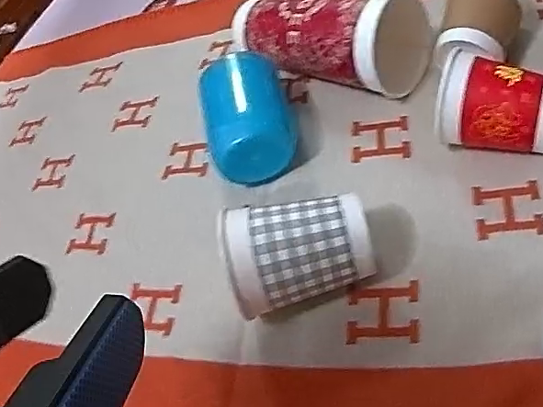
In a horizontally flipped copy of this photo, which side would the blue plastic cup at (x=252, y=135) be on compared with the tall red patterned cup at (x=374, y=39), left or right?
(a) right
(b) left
a
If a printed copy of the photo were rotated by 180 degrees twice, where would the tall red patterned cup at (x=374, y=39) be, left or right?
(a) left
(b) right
b
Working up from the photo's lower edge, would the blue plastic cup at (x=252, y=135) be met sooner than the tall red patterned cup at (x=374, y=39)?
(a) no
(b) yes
b
